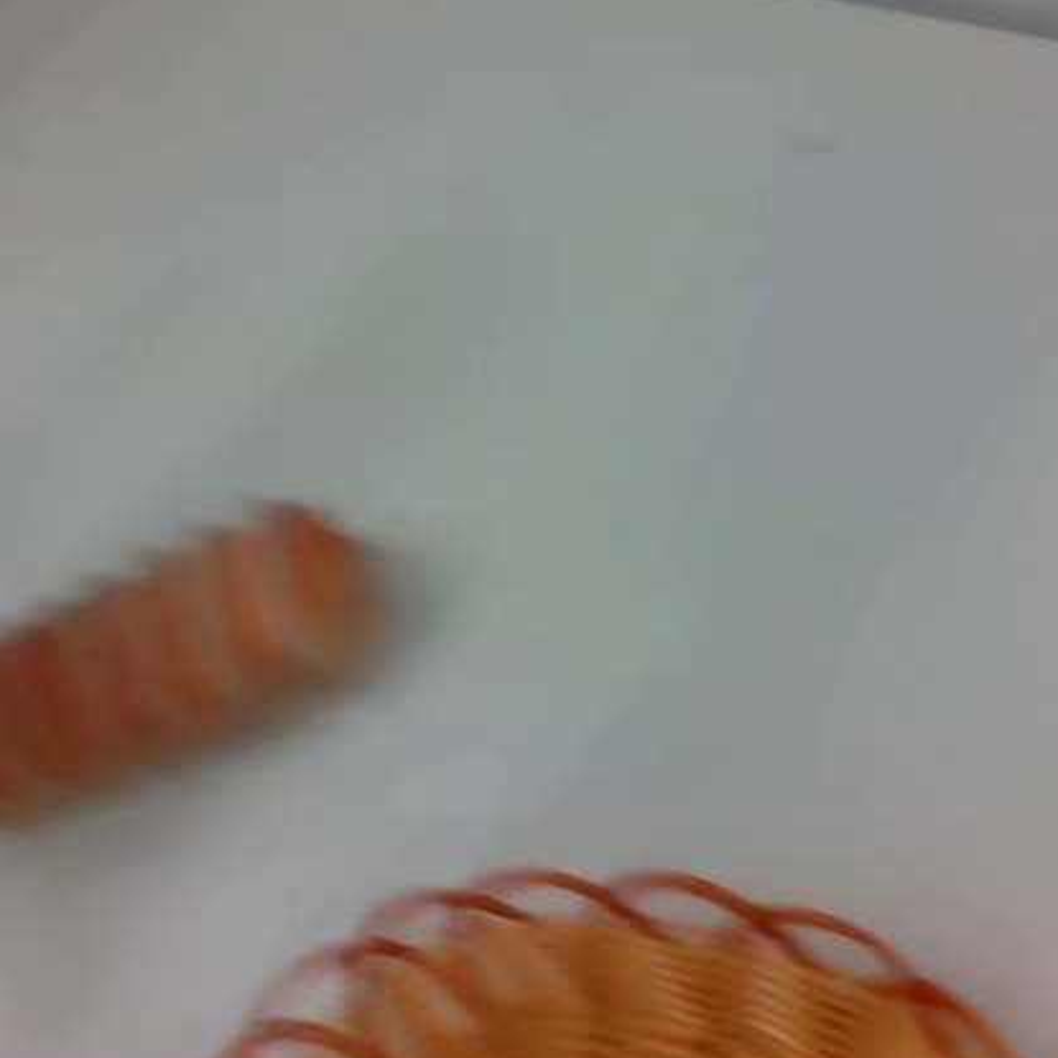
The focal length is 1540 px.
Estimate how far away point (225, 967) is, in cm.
39.3
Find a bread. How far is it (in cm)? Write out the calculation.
Location: (128, 666)
Edges: (94, 586), (174, 757)
Size in pixels = sqrt((174 - 94)^2 + (757 - 586)^2) = 189 px
Physical size: about 5.1 cm
Distance = focal length * physical size / size in pixels = 1540 * 5.1 / 189 = 41.6 cm
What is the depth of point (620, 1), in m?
0.548
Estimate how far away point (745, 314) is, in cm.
44.2
